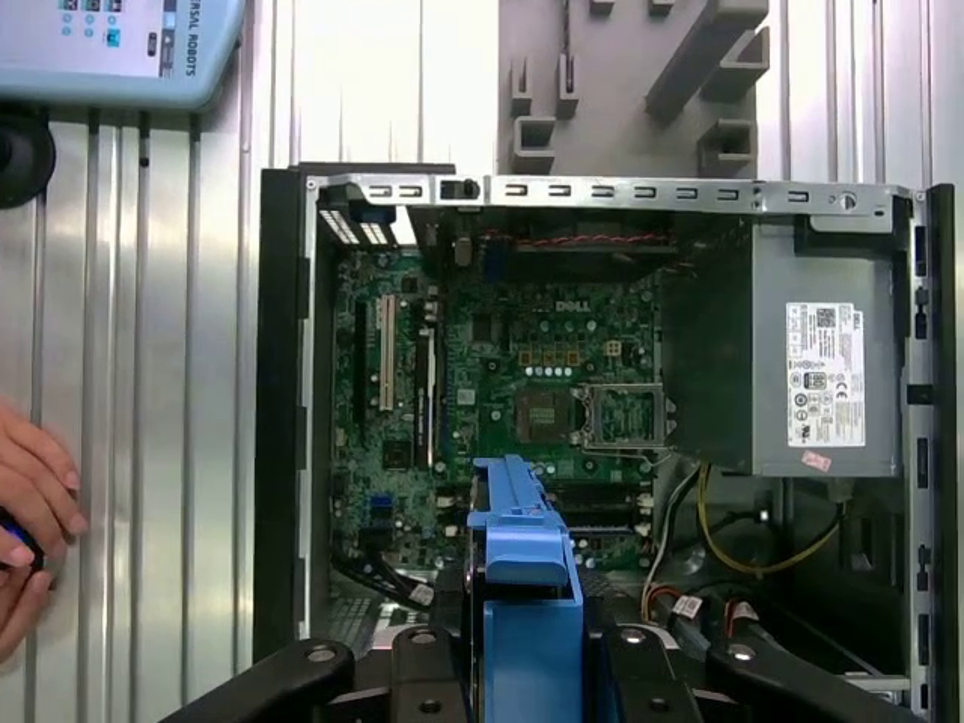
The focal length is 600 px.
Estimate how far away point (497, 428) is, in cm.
45.4
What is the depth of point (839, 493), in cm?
38.2
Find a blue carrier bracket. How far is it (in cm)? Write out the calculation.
Position in the image: (530, 631)
Edges: (490, 593), (578, 585)
Size in pixels = √((578 - 490)² + (593 - 585)²) = 88 px
True size ≈ 1.9 cm
Distance from the camera = focal length · true size / size in pixels = 600 · 1.9 / 88 = 13.0 cm
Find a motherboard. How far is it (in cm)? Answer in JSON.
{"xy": [463, 368], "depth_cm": 45.5}
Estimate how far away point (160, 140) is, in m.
0.474
